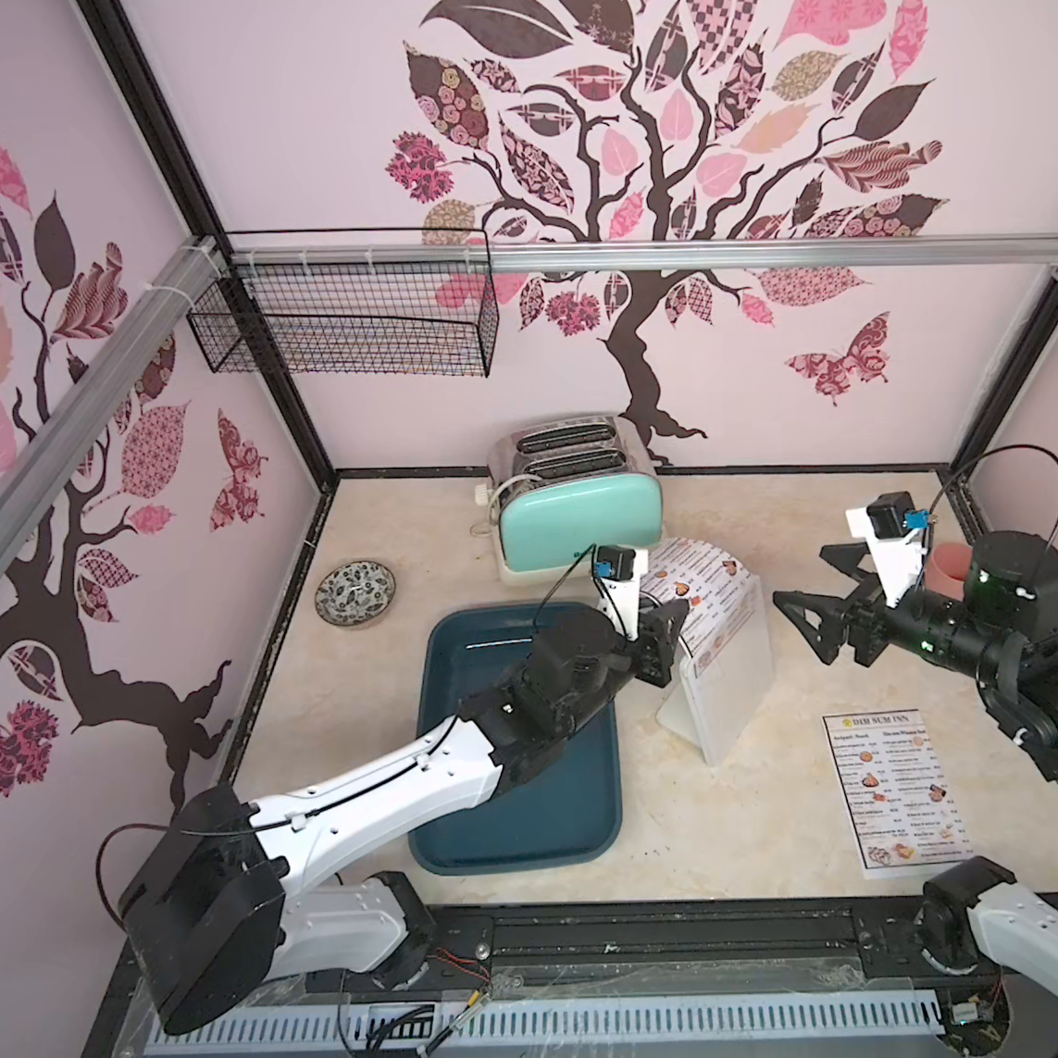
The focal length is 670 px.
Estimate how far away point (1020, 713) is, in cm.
47.7
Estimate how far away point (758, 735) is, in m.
0.924
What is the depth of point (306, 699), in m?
0.950
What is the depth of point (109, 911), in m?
0.455
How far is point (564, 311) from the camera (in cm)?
104.1
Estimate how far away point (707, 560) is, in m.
0.812
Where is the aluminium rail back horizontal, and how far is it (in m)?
(454, 246), 0.941 m
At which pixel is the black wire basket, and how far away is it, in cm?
(327, 304), 97.1 cm
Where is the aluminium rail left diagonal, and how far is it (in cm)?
(135, 352), 74.0 cm
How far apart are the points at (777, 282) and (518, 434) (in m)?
0.455
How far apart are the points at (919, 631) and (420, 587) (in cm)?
77.2
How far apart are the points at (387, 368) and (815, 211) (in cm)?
62.0
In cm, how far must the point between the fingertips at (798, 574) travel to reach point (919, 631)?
13.2
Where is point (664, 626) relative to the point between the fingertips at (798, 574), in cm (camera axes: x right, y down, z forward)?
-13.1, 5.5, 2.6
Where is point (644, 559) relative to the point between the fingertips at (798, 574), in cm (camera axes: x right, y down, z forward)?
-15.1, -1.4, 1.0
